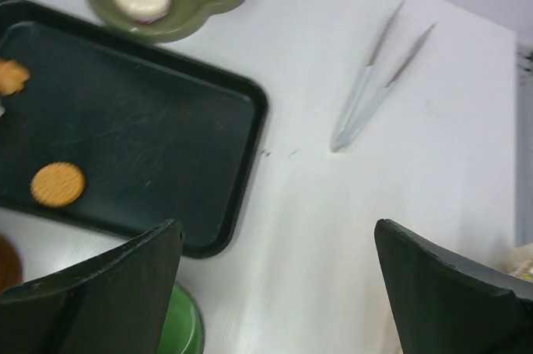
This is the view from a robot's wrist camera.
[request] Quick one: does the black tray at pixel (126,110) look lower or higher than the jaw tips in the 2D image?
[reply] higher
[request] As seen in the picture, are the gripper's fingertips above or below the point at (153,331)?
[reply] above
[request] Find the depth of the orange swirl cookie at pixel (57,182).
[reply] 14.2 in
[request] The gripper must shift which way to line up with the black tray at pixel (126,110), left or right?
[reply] left
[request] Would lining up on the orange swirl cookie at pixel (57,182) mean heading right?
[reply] no
